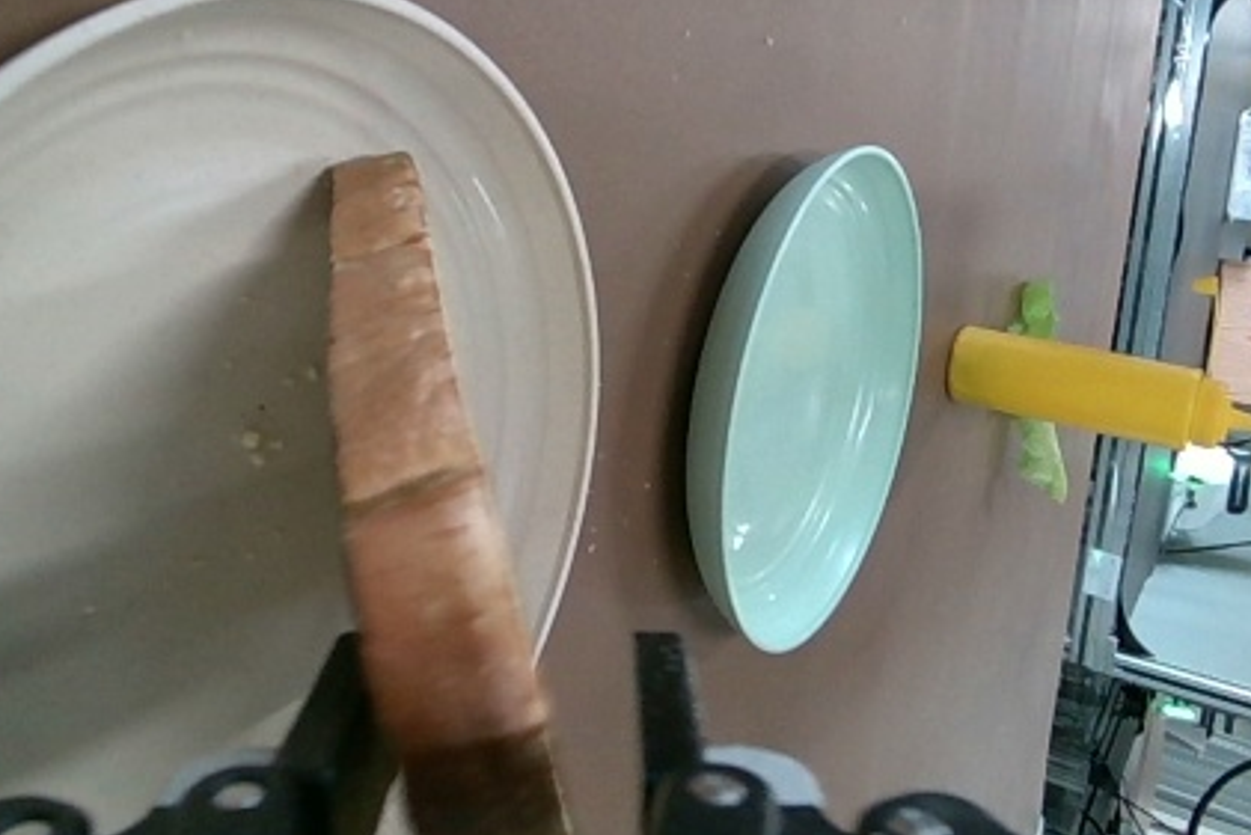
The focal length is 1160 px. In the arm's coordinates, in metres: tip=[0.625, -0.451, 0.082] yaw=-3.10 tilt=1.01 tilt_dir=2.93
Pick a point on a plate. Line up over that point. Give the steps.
Plate: at (10, 429)
Going straight down, the gripper lands at: (136, 535)
Offset right in the image: about -0.020 m
Offset up in the image: about 0.029 m
Image right, in the arm's axes = (cos(yaw), sin(yaw)) = (cos(-3.10), sin(-3.10)) = (-0.999, -0.042)
Image up, in the arm's axes = (-sin(yaw), cos(yaw)) = (0.042, -0.999)
Move = offset right * image right + offset up * image up = -0.020 * (-0.999, -0.042) + 0.029 * (0.042, -0.999) = (0.021, -0.028) m
New position = tip + move = (0.625, -0.451) + (0.021, -0.028) = (0.646, -0.479) m
Length of the move = sqrt(0.021^2 + (-0.028)^2) = 0.035 m
Already lined up (within 0.02 m)? 0.035 >= 0.02, so no
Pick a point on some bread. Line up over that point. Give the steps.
Bread: at (441, 577)
Going straight down, the gripper lands at: (136, 535)
Offset right in the image: about -0.011 m, after correcting for the viewing angle (in raw pixels, the point is right of the landing spot)
Offset up in the image: about 0.024 m, after correcting for the viewing angle (in raw pixels, the point is below the landing spot)
Image right, in the arm's axes = (cos(yaw), sin(yaw)) = (cos(-3.10), sin(-3.10)) = (-0.999, -0.042)
Image up, in the arm's axes = (-sin(yaw), cos(yaw)) = (0.042, -0.999)
Move = offset right * image right + offset up * image up = -0.011 * (-0.999, -0.042) + 0.024 * (0.042, -0.999) = (0.012, -0.024) m
New position = tip + move = (0.625, -0.451) + (0.012, -0.024) = (0.637, -0.475) m
Length of the move = sqrt(0.012^2 + (-0.024)^2) = 0.027 m
Already lined up (within 0.02 m)? 0.027 >= 0.02, so no
